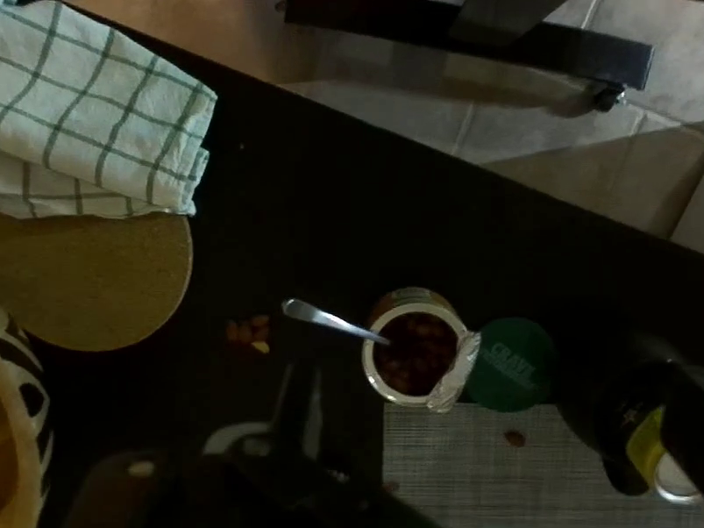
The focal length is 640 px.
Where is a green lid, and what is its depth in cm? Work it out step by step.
Position in the image: (508, 363)
Edges: (503, 412), (527, 319)
Size in the image = √((527 − 503)² + (412 − 319)²) = 96 px
Real size ≈ 8.6 cm
Distance = focal length × real size ÷ size in the image = 640 × 8.6 ÷ 96 = 57.3 cm
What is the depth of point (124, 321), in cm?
55.0
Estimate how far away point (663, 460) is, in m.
0.427
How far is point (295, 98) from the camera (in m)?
0.513
